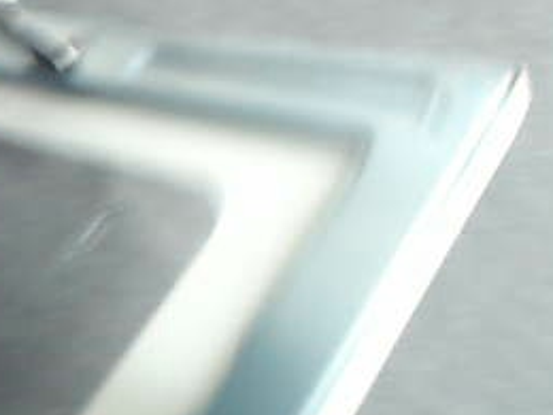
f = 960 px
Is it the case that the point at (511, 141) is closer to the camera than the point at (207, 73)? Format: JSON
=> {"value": false}
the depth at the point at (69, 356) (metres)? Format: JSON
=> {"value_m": 0.269}
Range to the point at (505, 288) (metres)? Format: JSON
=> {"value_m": 0.309}
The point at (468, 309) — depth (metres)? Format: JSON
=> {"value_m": 0.303}
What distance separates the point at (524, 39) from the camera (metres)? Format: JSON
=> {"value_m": 0.353}
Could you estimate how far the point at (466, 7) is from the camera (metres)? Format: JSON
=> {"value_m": 0.354}
